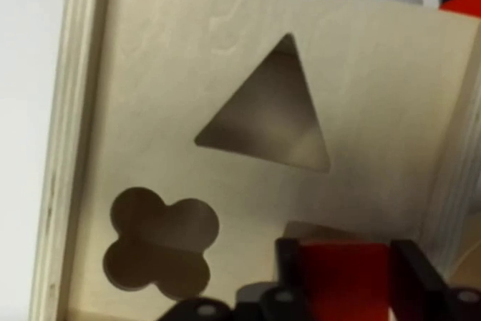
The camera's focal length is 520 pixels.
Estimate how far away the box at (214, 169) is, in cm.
17.4
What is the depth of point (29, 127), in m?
0.314
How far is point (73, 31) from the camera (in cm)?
16.2
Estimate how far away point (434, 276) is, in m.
0.140
